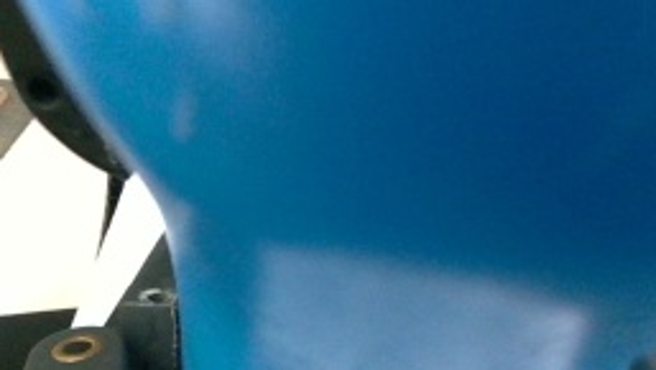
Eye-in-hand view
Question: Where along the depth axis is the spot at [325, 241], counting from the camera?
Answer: I'd say 53 millimeters.

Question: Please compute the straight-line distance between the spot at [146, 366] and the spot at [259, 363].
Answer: Roughly 25 millimeters in a straight line.

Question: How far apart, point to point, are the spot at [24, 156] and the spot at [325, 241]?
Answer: Straight line: 1500 millimeters.

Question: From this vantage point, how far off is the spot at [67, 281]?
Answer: Roughly 1061 millimeters.

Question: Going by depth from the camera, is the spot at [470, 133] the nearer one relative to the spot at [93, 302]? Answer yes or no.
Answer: yes

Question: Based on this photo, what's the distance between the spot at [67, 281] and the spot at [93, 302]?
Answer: About 933 millimeters, straight-line.

